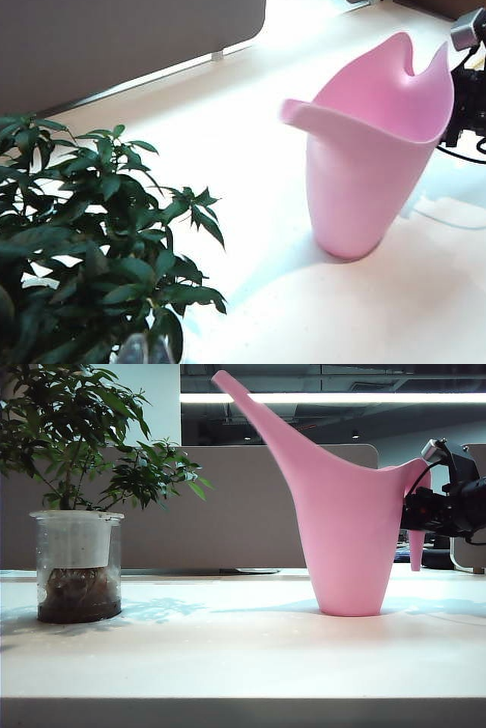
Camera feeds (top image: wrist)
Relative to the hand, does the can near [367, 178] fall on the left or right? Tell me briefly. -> Right, judging by the image.
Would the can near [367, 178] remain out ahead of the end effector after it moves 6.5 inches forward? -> Yes
